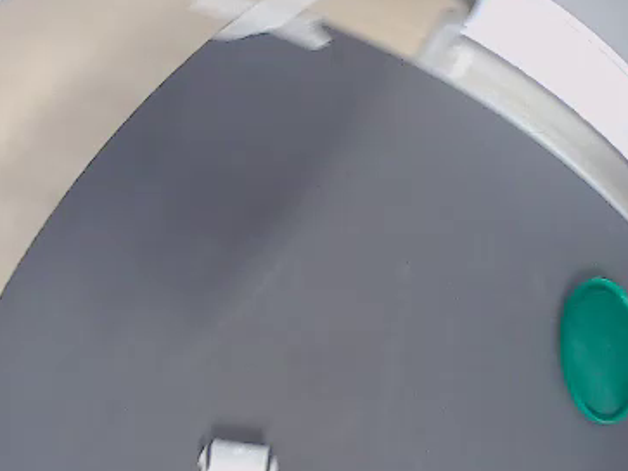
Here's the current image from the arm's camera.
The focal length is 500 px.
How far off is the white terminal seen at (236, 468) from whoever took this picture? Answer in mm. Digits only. 168
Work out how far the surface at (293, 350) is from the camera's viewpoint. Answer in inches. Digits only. 8.0
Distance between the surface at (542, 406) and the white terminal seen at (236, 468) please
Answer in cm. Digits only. 15.3
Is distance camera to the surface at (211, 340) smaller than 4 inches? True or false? False.
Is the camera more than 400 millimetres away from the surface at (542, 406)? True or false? False.
